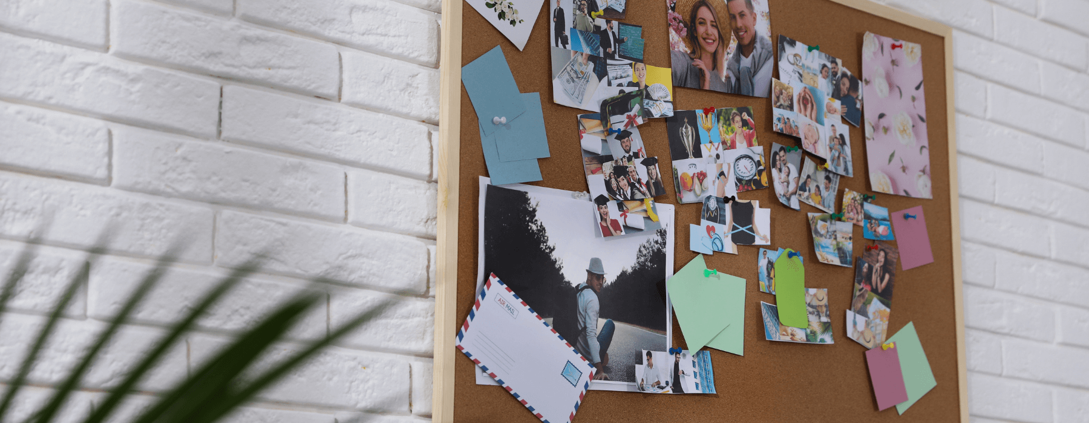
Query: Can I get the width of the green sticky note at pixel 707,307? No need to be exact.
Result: 10 cm
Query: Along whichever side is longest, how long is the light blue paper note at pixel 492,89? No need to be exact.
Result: 10 cm
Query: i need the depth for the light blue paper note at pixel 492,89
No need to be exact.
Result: 103 cm
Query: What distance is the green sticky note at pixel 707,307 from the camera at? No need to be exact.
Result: 113 cm
